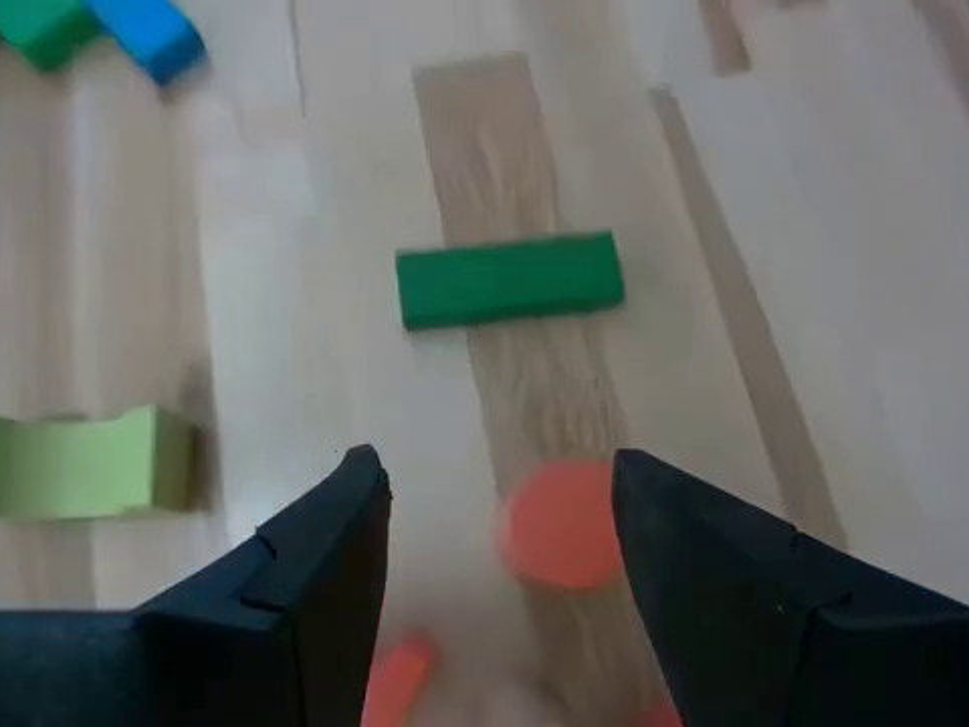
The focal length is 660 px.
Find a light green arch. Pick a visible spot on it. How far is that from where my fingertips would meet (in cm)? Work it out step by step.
Where the fingertips would meet: at (501, 484), depth ≈ 11.0 cm
Light green arch: at (67, 463), depth ≈ 20.1 cm
Forward = object depth − fingertip depth = 20.1 − 11.0 = 9.1 cm
Right of the fingertips ≈ -12.6 cm
Down from the fingertips ≈ 1.0 cm
Distance = √(forward² + right² + down²) = √(9.1² + (-12.6)² + 1.0²) = 15.6 cm
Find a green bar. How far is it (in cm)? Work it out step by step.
Location: (509, 279)
Opposite edges: (400, 292), (621, 268)
Span in the image = √((621 − 400)² + (292 − 268)²) = 222 px
Actual span ≈ 7.4 cm
Distance = focal length × actual span ÷ span in the image = 660 × 7.4 ÷ 222 = 22.0 cm
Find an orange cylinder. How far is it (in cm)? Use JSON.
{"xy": [560, 528], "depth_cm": 15.0}
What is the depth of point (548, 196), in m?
0.241
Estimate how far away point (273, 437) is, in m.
0.217
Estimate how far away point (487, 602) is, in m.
0.202
